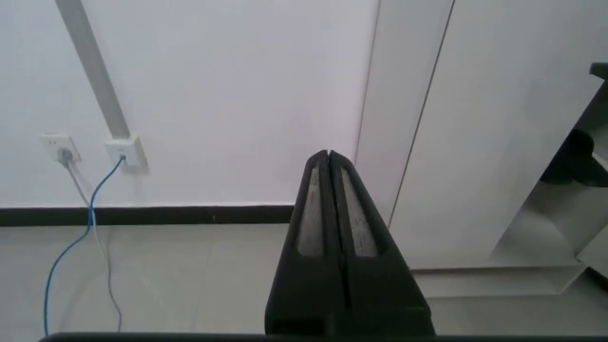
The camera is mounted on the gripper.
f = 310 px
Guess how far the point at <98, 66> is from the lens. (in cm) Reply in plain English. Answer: The z-distance from the camera to the point at <98, 66> is 43.2 cm.
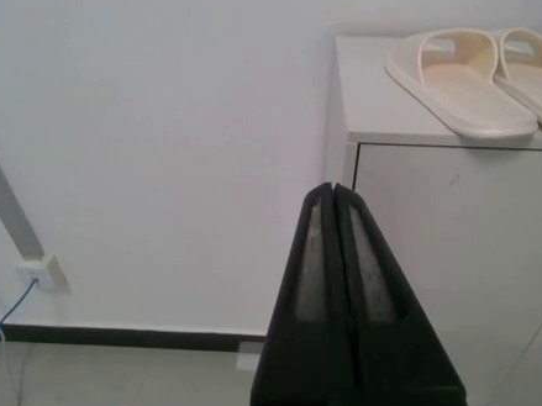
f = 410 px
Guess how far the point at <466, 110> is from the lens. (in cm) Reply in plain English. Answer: The z-distance from the camera to the point at <466, 110> is 22.3 cm.
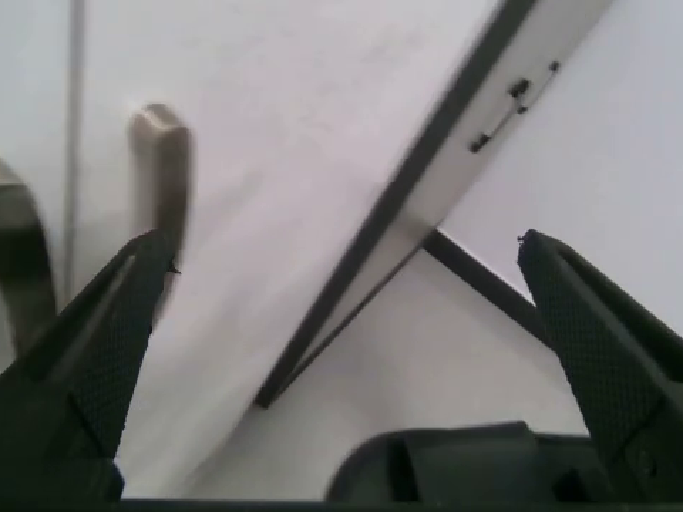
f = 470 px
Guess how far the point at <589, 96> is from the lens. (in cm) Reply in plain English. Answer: The z-distance from the camera to the point at <589, 96> is 79.1 cm.
